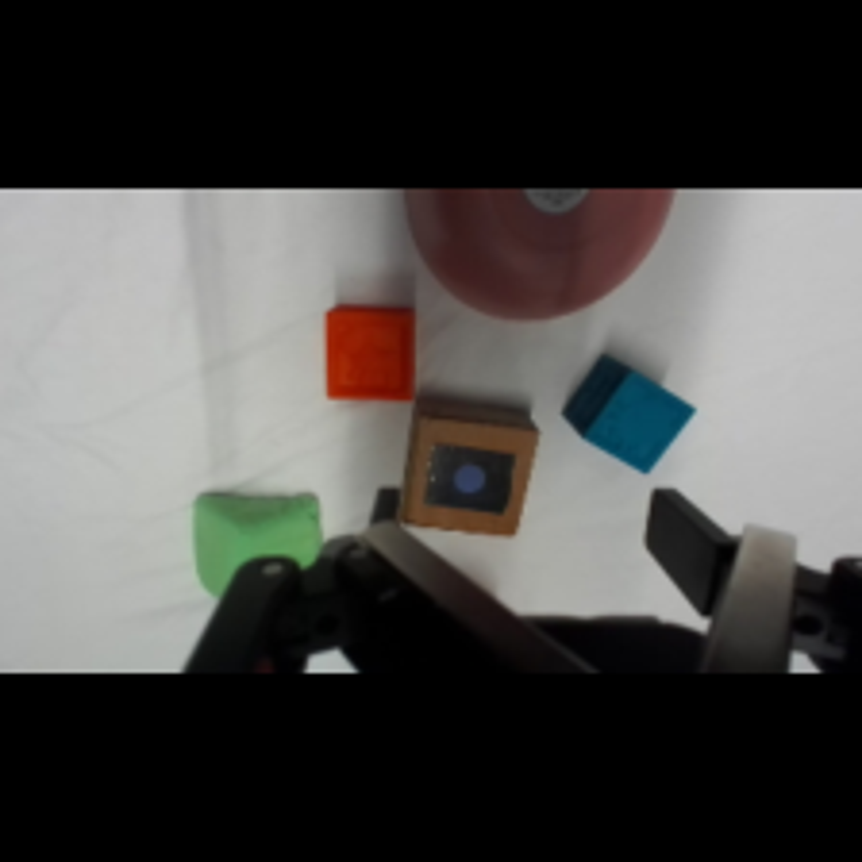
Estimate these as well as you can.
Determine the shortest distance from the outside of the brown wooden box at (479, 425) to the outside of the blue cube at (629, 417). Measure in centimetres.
2.6 centimetres
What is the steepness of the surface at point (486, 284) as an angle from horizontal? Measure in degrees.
31 deg
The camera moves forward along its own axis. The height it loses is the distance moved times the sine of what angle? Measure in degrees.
72 deg
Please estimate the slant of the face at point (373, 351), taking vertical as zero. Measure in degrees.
85 deg
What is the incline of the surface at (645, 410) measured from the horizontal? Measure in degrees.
2 deg
